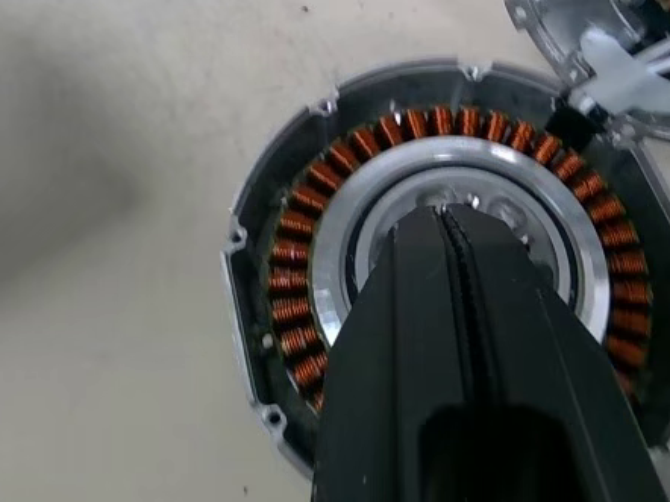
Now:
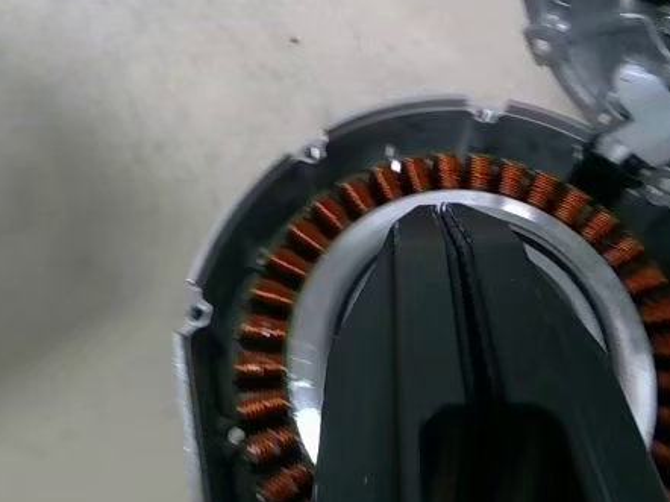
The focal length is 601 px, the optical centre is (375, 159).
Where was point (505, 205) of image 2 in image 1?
[492, 148]
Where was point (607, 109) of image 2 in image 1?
[575, 66]
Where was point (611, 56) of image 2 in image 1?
[577, 21]
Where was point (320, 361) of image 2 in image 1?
[338, 278]
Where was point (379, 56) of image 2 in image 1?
[381, 23]
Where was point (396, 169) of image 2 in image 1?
[397, 119]
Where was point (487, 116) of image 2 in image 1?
[475, 74]
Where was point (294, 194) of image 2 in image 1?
[311, 142]
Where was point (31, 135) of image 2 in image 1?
[77, 96]
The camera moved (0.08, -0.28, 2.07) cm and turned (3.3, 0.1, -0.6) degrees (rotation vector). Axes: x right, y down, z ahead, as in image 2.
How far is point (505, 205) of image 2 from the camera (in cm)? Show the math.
Match in image 1: (492, 148)
Lens distortion: small
With the camera's turn undone = (492, 148) rotated by (-3.3, -0.1, 0.6) degrees = (491, 184)
Shift in y = 184 − 205 = -21 px
Pixels from centre = 184 − 159 = 25 px
Depth = (focal length × move down − pixels from centre × move ahead) ÷ shift = (601 × (-0.28) − 25 × 2.07) ÷ (-21) = (-168.28 − 51.75) ÷ (-21) = -220.03 ÷ (-21) = 10.5 cm
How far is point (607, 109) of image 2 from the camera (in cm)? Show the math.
Match in image 1: (575, 66)
Lens distortion: small
With the camera's turn undone = (575, 66) rotated by (-3.3, -0.1, 0.6) degrees = (573, 103)
Shift in x = 573 − 607 = -34 px
Pixels from centre = 573 − 375 = 198 px
Depth = (focal length × move right − pixels from centre × move ahead) ÷ shift = (601 × 0.08 − 198 × 2.07) ÷ (-34) = (48.08 − 409.86) ÷ (-34) = -361.78 ÷ (-34) = 10.6 cm
